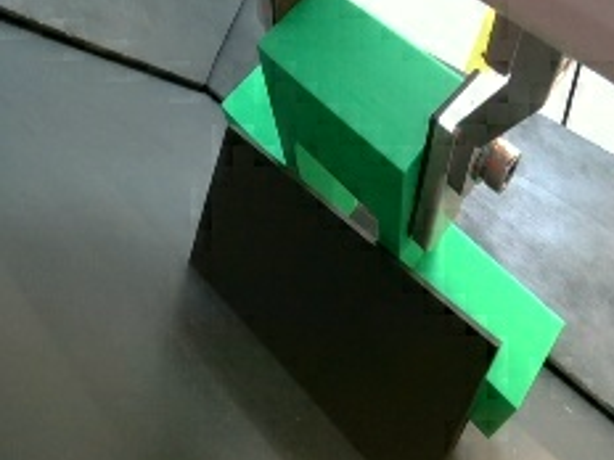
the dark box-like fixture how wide 0.051 metres
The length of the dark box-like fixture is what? 0.117 metres
